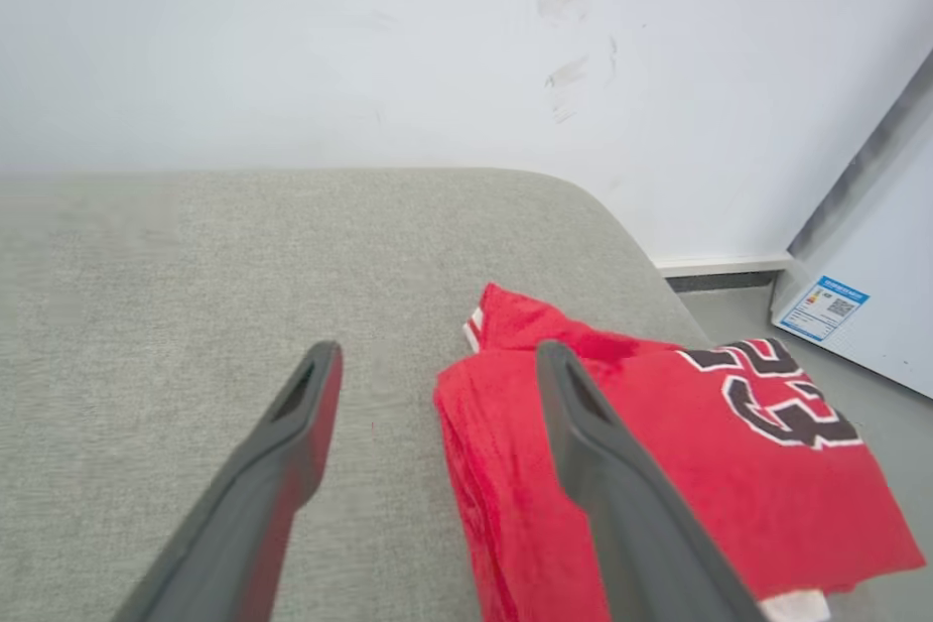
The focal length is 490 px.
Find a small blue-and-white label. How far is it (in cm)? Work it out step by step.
Location: (822, 309)
Edge pixels: (796, 334), (847, 285)
Apparent size = √((847 - 796)² + (334 - 285)²) = 71 px
Physical size ≈ 10.5 cm
Distance = focal length · physical size / apparent size = 490 · 10.5 / 71 = 72.5 cm
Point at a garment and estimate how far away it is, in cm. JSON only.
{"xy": [749, 496], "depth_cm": 19.9}
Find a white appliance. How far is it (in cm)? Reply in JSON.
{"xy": [930, 304], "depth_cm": 68.3}
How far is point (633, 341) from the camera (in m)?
0.271
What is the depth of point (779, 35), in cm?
56.9
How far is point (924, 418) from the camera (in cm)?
75.8
